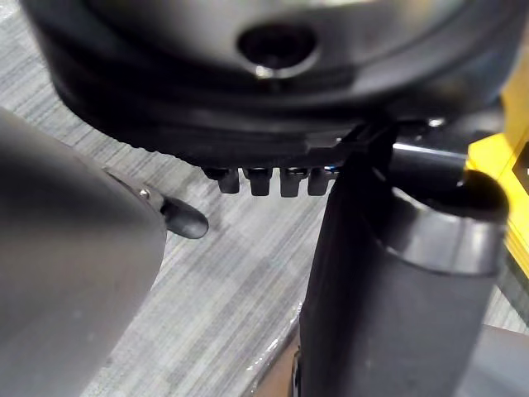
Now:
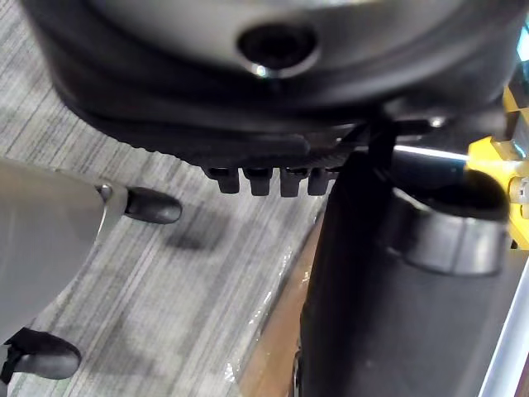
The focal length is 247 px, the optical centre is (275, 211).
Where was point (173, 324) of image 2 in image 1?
[169, 346]
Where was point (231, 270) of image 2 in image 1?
[242, 302]
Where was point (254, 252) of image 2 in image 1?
[269, 289]
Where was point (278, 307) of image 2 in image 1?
[282, 358]
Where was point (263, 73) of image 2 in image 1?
moved
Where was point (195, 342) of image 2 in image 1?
[186, 374]
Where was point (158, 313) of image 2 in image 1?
[158, 330]
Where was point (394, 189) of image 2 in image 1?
on the gripper
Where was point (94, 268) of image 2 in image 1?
hidden
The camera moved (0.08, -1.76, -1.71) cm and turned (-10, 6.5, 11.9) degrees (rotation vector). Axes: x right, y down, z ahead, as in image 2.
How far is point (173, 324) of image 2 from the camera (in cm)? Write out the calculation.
Match in image 1: (169, 346)
Lens distortion: small
With the camera's turn undone = (169, 346) rotated by (10, -6.5, -11.9) degrees = (170, 320)
Shift in y = 320 - 324 = -4 px, too small to triangulate
Depth by eye: about 60.5 cm
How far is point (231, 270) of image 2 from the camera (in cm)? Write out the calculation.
Match in image 1: (242, 302)
Lens distortion: small
With the camera's turn undone = (242, 302) rotated by (10, -6.5, -11.9) degrees = (230, 264)
Shift in y = 264 - 270 = -6 px, too small to triangulate
Depth by eye: about 65.0 cm
